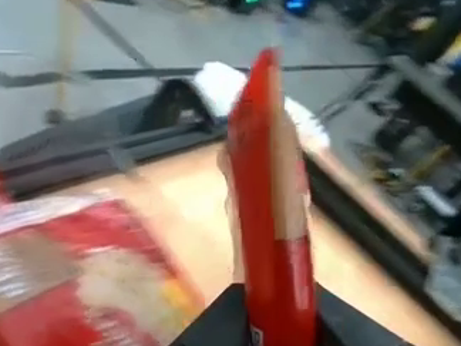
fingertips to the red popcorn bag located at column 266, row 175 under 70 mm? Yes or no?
Yes.

